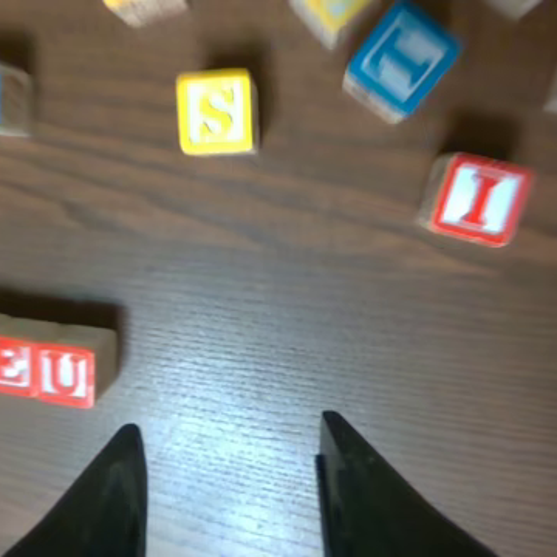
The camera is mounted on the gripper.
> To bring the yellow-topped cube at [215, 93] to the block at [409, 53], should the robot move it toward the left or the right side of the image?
Right.
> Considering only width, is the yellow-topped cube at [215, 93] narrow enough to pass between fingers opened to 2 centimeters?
Nope.
